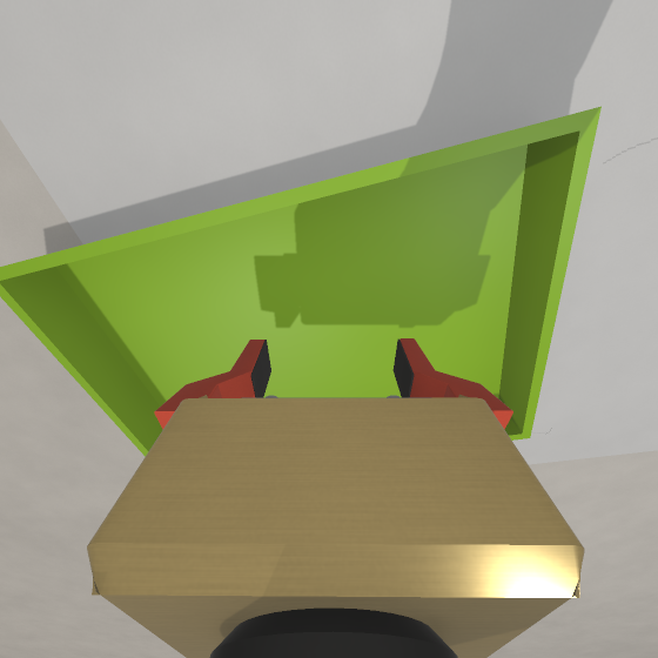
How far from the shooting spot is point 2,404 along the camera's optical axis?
19.3 cm

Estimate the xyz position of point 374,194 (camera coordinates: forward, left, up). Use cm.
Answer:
(11.7, -2.0, 6.0)

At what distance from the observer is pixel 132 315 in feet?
0.491

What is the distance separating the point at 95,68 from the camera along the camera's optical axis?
3.96 inches

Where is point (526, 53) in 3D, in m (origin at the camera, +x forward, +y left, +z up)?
(0.097, -0.073, 0.102)

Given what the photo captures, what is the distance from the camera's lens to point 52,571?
345 mm

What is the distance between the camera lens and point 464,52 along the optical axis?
97 millimetres

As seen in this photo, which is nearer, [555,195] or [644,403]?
[555,195]

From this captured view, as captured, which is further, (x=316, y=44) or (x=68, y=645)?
(x=68, y=645)

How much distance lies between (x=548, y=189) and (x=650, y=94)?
0.054 metres

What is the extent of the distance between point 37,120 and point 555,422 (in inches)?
13.21

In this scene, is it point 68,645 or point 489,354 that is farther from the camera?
point 68,645

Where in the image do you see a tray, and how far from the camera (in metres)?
(329,281), 0.138 metres

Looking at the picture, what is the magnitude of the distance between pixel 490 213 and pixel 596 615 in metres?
0.639

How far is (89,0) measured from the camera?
0.092 metres

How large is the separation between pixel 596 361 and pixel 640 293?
0.045 m

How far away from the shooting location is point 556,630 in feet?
1.406

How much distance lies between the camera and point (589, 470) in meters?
0.220
